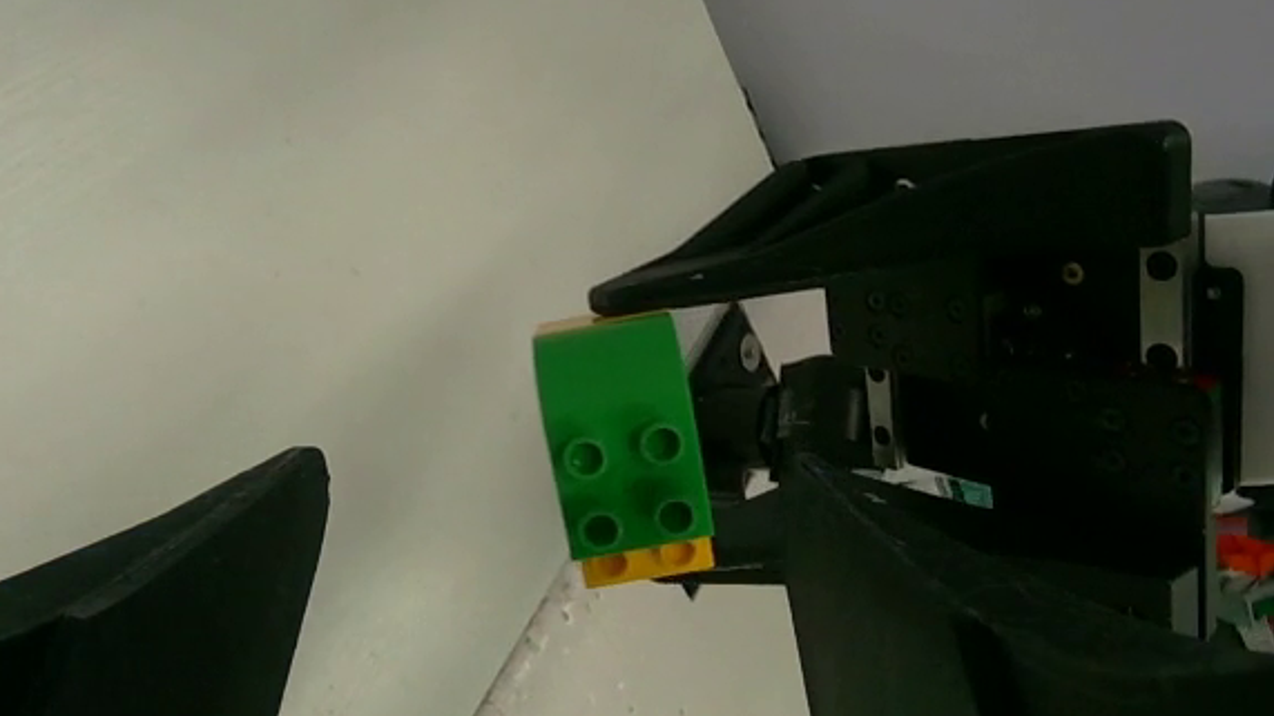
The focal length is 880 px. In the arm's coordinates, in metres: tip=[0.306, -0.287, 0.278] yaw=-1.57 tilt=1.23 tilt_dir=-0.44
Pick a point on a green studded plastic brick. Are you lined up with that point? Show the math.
Green studded plastic brick: at (614, 391)
Going straight down, the gripper lands at: (20, 477)
Gap right in the image ≈ 0.035 m
Gap up in the image ≈ 0.017 m
Image right, in the arm's axes = (cos(yaw), sin(yaw)) = (cos(-1.57), sin(-1.57)) = (0.001, -1.000)
Image up, in the arm's axes = (-sin(yaw), cos(yaw)) = (1.000, 0.001)
Move = gap right * image right + gap up * image up = 0.035 * (0.001, -1.000) + 0.017 * (1.000, 0.001) = (0.017, -0.035) m
Target = tip + move = (0.306, -0.287) + (0.017, -0.035) = (0.323, -0.322) m
Distance to move = sqrt(0.017^2 + (-0.035)^2) = 0.039 m
Lined up (within 0.02 m)? 0.039 >= 0.02, so no
